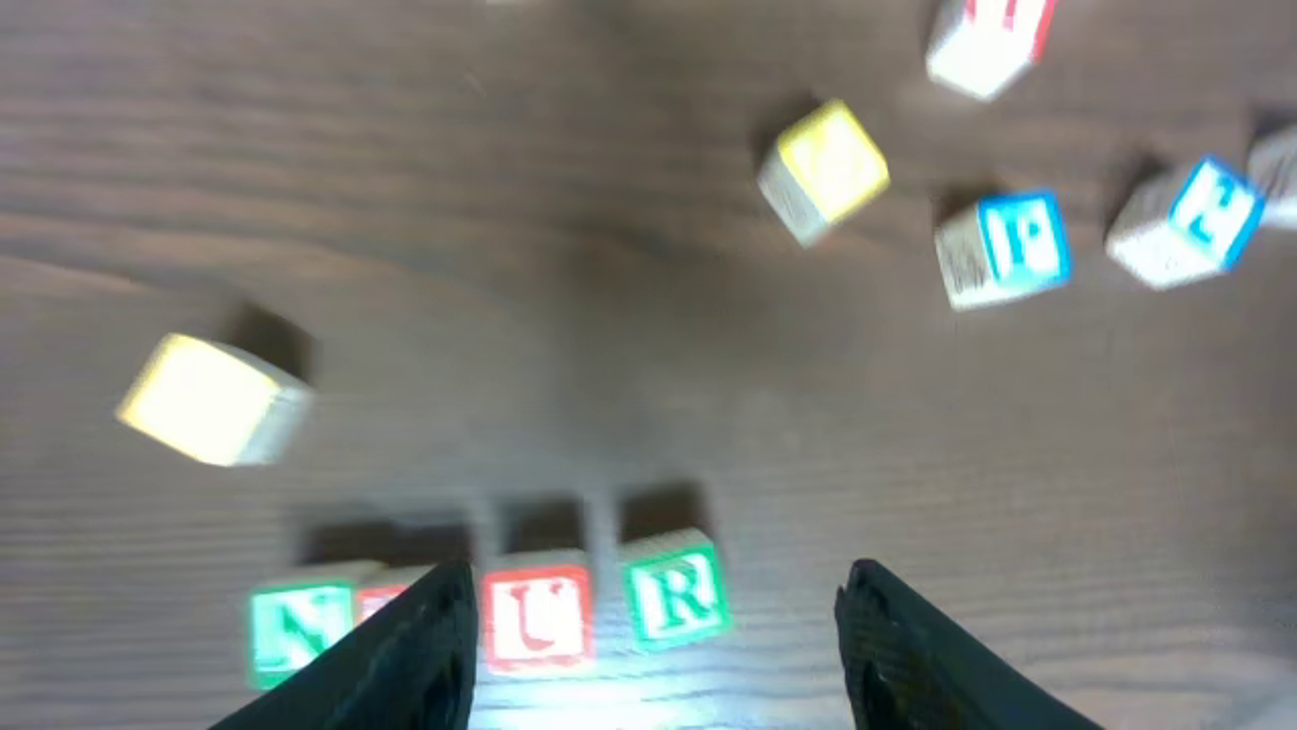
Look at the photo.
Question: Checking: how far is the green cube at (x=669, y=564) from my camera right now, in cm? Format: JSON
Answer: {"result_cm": 20.4}

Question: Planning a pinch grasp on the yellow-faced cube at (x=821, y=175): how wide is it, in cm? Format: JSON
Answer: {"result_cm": 3.9}

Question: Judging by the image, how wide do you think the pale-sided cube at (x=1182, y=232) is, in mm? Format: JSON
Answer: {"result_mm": 43}

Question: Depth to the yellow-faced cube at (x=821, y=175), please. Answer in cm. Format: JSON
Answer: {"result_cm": 22.2}

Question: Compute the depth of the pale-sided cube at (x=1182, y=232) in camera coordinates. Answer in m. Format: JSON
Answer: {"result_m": 0.232}

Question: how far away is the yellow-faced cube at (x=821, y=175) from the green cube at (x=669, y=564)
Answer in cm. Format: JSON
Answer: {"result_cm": 13.7}

